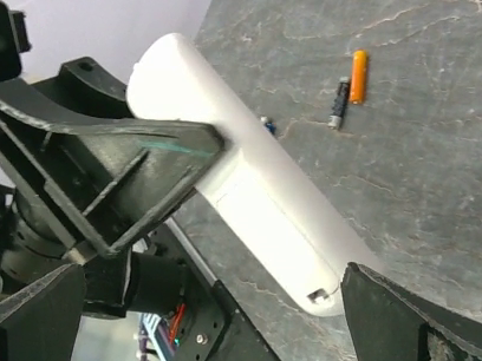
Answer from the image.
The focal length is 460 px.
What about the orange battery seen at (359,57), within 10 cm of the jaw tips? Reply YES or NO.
NO
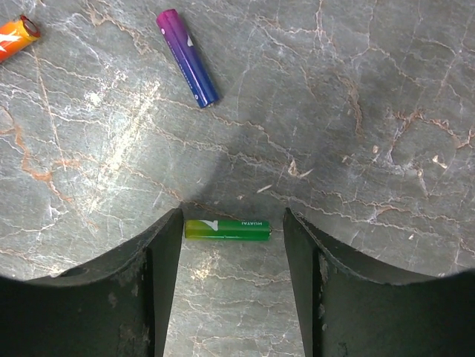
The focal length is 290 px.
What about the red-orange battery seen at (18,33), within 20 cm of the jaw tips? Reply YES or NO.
YES
